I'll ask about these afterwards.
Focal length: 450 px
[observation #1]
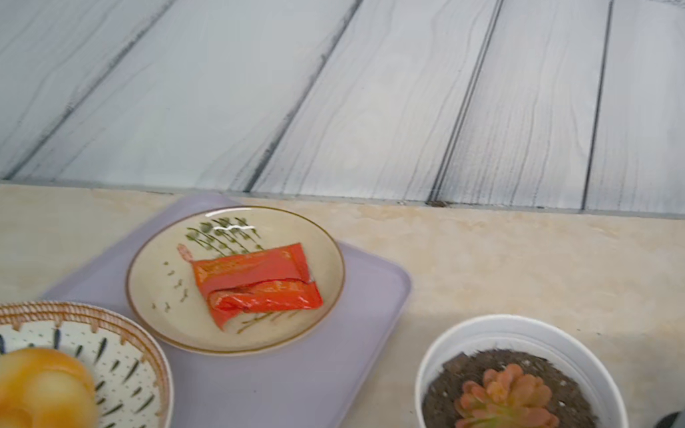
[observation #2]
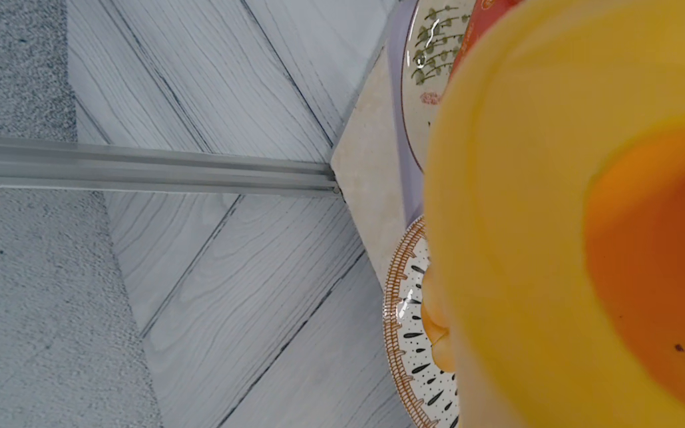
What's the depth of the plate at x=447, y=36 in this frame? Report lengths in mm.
380mm
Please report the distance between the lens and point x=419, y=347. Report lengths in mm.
414mm
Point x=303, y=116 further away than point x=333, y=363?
yep
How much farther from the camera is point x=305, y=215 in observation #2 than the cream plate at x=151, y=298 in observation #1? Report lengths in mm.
179mm
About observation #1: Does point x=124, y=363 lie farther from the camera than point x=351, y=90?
nope
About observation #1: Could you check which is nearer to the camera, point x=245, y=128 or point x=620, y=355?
point x=620, y=355
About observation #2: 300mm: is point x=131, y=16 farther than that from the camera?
yep
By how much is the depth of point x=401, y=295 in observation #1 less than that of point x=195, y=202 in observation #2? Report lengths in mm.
107mm
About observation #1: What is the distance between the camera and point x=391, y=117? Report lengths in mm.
551mm
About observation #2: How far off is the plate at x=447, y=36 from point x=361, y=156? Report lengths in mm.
179mm
